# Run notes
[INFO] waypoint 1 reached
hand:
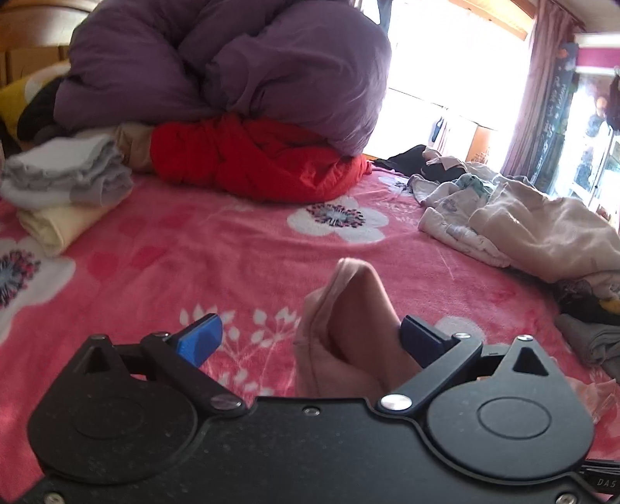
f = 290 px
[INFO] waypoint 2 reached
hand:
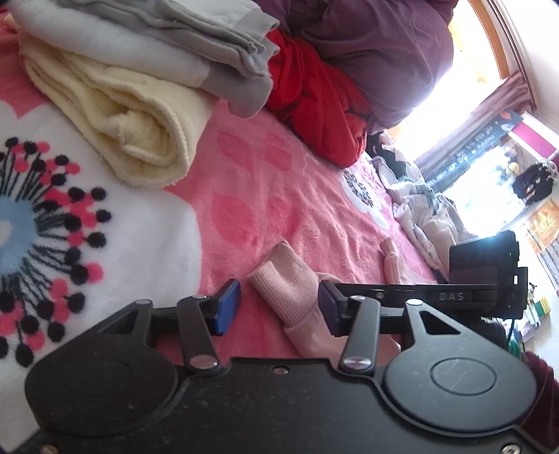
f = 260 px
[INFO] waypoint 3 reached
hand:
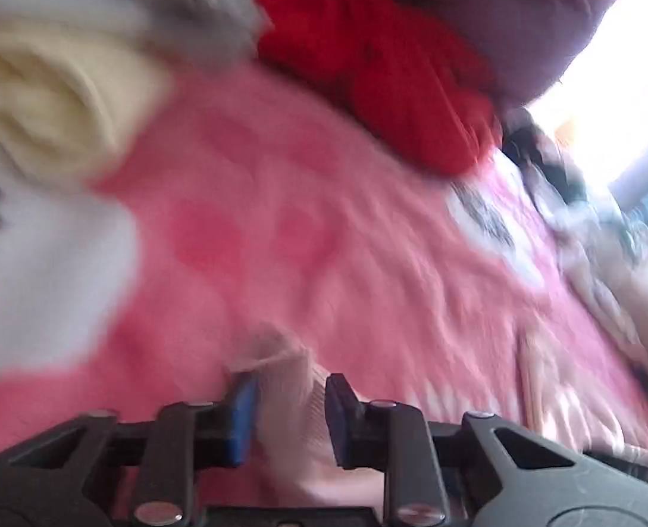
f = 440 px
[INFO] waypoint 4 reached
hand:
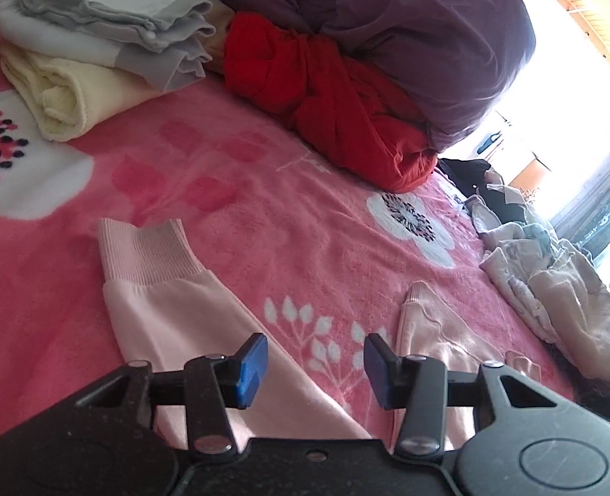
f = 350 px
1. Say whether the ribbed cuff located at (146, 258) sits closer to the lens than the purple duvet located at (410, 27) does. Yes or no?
Yes
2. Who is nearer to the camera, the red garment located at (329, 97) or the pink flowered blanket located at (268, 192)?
The pink flowered blanket, I think.
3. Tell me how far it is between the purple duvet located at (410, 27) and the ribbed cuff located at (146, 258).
Around 18.4 in, point to point.
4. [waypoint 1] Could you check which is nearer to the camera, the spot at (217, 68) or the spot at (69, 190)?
Pretty sure it's the spot at (69, 190).
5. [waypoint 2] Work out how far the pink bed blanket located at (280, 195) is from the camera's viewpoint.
Its depth is about 10.3 in.
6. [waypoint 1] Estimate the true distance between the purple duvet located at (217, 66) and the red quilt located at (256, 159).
9.6 in or so.
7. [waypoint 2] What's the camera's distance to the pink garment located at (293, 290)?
The camera is 6.5 in from the pink garment located at (293, 290).
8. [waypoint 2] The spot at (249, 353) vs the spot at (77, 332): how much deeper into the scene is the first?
2.3 in.
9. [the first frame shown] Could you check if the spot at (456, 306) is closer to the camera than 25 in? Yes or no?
Yes
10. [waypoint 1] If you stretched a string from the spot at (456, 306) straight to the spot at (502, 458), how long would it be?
It's about 15.3 in.
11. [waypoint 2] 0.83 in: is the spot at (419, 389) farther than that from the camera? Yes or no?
Yes
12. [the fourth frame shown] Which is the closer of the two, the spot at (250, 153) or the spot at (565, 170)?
The spot at (250, 153) is nearer the lens.
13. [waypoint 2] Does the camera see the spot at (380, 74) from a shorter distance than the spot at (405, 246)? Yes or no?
Yes
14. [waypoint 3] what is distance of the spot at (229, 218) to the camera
The depth is 8.7 in.
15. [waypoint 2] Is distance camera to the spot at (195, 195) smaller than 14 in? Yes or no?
Yes
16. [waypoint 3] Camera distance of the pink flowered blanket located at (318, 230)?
The depth is 10.4 in.
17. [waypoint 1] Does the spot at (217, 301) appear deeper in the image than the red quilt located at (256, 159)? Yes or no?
No
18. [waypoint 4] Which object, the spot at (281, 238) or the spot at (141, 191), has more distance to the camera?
That would be the spot at (281, 238).
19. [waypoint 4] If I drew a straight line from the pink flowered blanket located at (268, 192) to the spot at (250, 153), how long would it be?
Roughly 2.3 in in a straight line.
